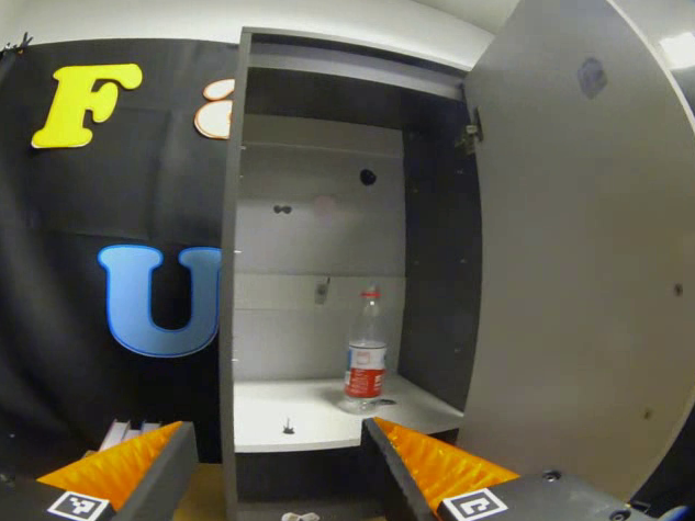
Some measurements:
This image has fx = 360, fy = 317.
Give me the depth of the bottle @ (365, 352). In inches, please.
About 20.9 in
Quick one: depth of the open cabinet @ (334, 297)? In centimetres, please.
About 71.8 cm
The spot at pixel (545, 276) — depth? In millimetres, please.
About 383 mm
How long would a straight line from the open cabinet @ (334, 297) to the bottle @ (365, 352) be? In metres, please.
About 0.209 m
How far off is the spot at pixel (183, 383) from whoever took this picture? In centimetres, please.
About 74.2 cm
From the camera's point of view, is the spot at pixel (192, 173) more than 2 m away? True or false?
False
